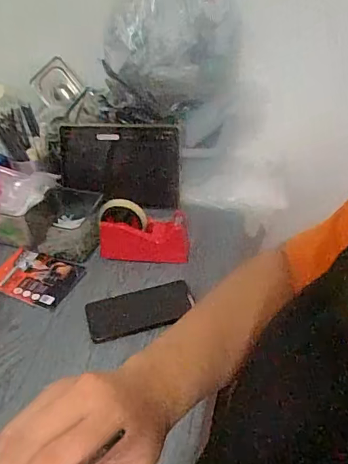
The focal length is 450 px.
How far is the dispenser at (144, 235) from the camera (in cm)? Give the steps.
Edges: (99, 231), (187, 231)
Physical size across the line of sight ≈ 15.3 cm
Size in pixels = 187 − 99 = 88 px
Depth = focal length × physical size / size in pixels = 450 × 15.3 / 88 = 78.2 cm
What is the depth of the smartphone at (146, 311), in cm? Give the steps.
Edges: (87, 325), (193, 298)
Physical size across the line of sight ≈ 17.3 cm
Size in pixels = √((193 − 87)² + (325 − 298)²) = 109 px
Depth = focal length × physical size / size in pixels = 450 × 17.3 / 109 = 71.4 cm
